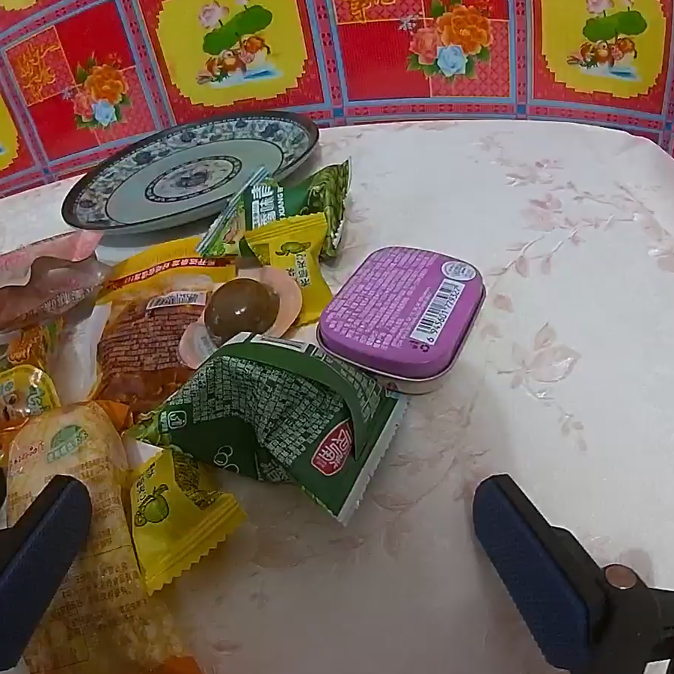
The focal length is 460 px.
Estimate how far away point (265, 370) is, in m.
0.11
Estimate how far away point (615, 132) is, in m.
0.25
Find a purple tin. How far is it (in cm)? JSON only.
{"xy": [401, 320], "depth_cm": 14.2}
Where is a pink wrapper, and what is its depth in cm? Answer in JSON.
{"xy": [35, 283], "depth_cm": 16.7}
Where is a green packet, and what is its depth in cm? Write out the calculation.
Location: (280, 411)
Edge pixels: (192, 377), (382, 456)
Size in pixels = sqrt((382 - 192)^2 + (456 - 377)^2) = 206 px
Actual size ≈ 5.2 cm
Distance = focal length * actual size / size in pixels = 460 * 5.2 / 206 = 11.6 cm
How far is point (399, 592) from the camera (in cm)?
10.0
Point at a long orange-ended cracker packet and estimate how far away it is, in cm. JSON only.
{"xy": [105, 651], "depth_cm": 8.5}
